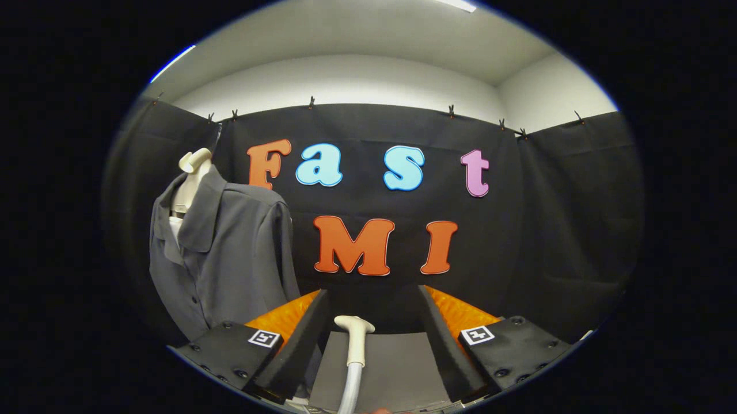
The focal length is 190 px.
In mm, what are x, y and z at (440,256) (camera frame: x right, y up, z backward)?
(355, -253, -935)

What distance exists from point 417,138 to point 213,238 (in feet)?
3.308

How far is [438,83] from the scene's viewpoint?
4.386ft

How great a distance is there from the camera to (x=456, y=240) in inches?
36.87

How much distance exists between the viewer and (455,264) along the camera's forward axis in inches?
36.98

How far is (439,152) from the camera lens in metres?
0.931

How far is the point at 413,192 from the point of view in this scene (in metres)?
0.925

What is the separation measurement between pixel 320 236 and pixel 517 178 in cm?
128.0

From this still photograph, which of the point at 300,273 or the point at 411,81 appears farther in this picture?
the point at 411,81

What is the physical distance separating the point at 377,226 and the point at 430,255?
332 mm

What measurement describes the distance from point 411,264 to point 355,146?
756 millimetres

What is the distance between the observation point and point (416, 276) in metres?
0.934

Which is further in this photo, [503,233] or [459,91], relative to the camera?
[459,91]

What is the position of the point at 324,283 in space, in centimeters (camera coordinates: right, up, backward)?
(-26.3, -42.4, -92.1)

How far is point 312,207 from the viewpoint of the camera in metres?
0.908

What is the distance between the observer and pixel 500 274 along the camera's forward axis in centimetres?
95.2

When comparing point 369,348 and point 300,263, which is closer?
point 369,348

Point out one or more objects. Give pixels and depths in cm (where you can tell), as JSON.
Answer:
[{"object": "pale mannequin bust", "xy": [193, 172]}, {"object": "grey collared shirt", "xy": [228, 259], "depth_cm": 21.6}]
